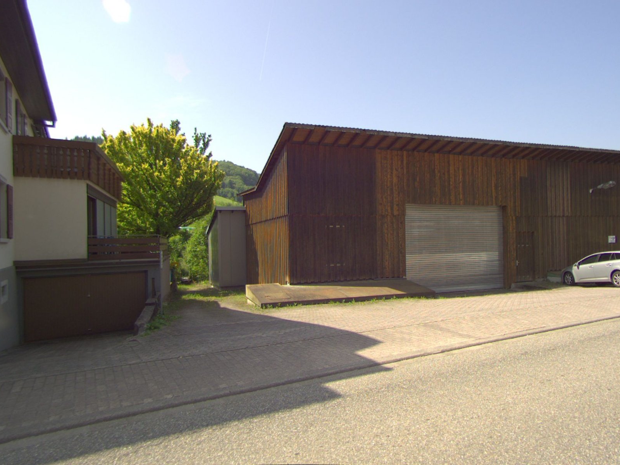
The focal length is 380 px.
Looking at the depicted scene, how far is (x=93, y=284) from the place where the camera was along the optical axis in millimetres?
13095

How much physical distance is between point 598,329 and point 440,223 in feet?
41.5

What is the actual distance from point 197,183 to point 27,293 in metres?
11.8

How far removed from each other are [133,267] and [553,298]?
1347cm

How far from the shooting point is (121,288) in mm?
13565

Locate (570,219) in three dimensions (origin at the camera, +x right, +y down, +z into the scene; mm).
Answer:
(15019, -687, 22235)

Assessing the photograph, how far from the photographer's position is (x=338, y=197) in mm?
17139

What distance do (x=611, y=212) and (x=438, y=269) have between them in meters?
12.8

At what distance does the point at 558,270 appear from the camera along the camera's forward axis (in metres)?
19.2

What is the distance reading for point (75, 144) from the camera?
12.7 meters

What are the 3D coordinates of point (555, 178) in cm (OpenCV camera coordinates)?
(1384, -290, 2182)

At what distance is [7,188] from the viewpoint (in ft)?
38.4

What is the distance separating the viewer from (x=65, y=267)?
12582 mm

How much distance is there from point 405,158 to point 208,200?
14947 mm

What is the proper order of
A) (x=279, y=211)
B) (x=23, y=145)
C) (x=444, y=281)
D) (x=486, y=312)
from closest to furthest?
(x=486, y=312) < (x=23, y=145) < (x=279, y=211) < (x=444, y=281)

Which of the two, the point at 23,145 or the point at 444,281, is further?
the point at 444,281

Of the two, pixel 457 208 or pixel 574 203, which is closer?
pixel 457 208

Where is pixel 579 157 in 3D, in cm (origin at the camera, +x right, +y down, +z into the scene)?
(1553, -416, 2229)

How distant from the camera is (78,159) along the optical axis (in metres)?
12.9

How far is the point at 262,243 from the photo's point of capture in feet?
67.4

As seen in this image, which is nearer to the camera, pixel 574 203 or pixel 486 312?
pixel 486 312

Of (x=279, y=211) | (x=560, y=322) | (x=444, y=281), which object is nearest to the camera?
(x=560, y=322)

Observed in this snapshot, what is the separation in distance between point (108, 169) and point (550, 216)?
2300cm
